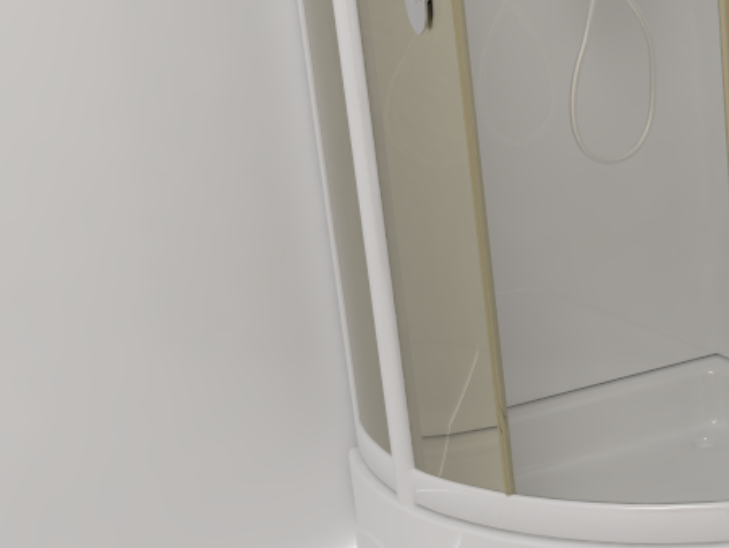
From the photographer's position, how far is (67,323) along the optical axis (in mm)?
2651

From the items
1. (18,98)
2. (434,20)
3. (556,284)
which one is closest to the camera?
(434,20)

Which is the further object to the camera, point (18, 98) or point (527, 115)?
point (527, 115)

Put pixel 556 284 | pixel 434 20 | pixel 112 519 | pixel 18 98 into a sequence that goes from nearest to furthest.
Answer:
1. pixel 434 20
2. pixel 18 98
3. pixel 112 519
4. pixel 556 284

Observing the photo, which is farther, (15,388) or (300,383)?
(300,383)

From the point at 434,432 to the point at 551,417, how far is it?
1.85 ft

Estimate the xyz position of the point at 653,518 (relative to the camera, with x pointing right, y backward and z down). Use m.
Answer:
(0.46, -2.24, 0.39)

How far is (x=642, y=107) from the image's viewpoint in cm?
298

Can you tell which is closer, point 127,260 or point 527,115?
point 127,260

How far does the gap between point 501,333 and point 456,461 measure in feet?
1.86

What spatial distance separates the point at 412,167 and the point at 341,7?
29 centimetres

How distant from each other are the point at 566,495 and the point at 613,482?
0.11 metres

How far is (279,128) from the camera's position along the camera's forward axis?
273cm

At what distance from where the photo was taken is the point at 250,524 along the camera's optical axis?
112 inches

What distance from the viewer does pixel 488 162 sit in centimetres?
287

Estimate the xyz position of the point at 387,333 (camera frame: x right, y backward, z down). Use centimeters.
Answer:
(4, -248, 10)

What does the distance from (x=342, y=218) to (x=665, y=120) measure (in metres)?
0.80

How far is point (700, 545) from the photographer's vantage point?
2.24m

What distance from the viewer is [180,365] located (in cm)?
274

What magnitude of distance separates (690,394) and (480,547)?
2.85 ft

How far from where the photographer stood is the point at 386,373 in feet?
8.20

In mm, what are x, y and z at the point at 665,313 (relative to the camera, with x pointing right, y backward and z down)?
(653, -3085, 86)

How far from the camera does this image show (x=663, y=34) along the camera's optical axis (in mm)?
2963
